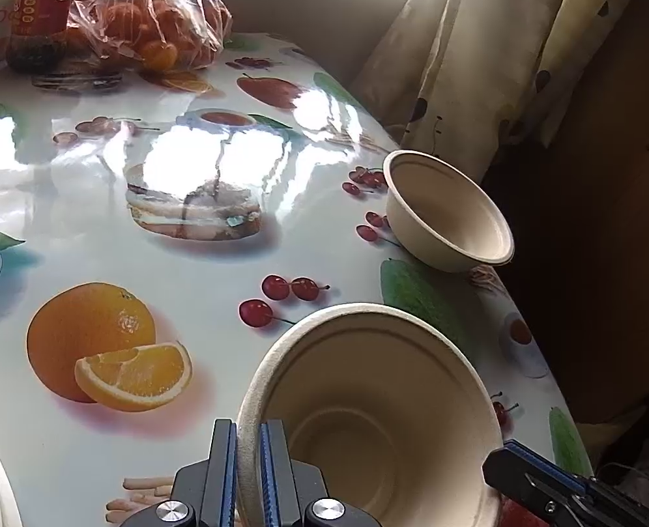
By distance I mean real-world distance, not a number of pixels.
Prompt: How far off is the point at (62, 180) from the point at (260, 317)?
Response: around 16.0 cm

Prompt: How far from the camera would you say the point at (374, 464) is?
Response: around 17.9 cm

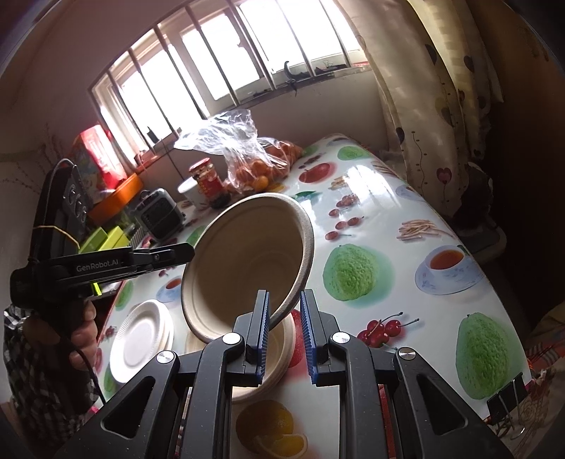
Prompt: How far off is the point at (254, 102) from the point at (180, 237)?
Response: around 51.1 cm

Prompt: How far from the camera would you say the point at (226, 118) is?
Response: around 53.5 cm

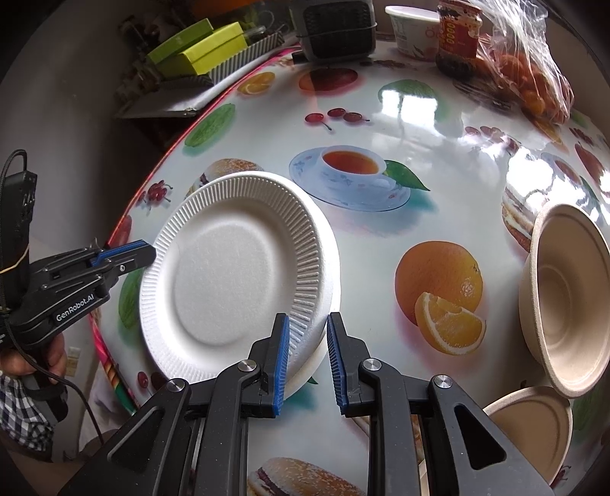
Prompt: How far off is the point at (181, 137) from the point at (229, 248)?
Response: around 25.3 cm

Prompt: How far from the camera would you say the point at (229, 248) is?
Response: around 17.1 cm

